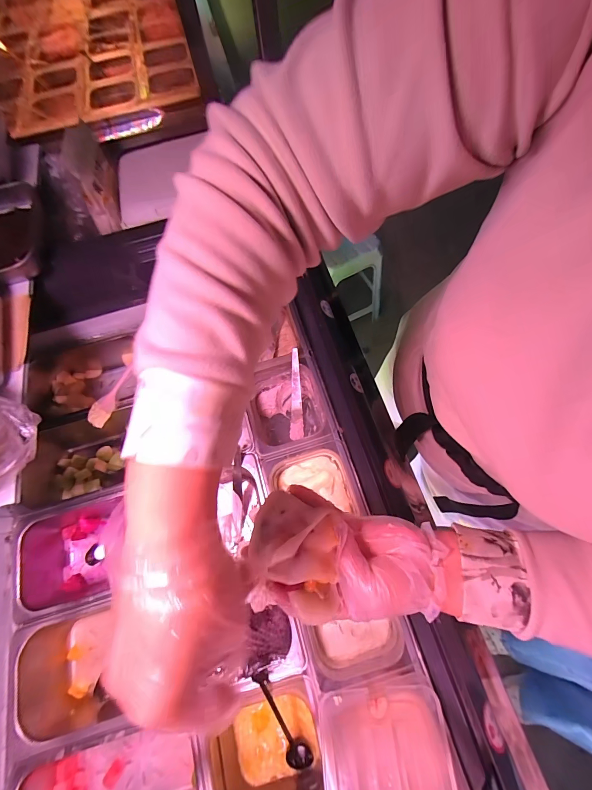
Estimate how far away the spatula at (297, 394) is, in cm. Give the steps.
Edge pixels: (297, 347), (296, 440)
Real size ~ 18.9 cm
Size in pixels = sqrt((297 - 296)**2 + (440 - 347)**2) = 93 px
Focal length ~ 320 px
Depth = focal length * real size / size in pixels = 320 * 18.9 / 93 = 65.0 cm
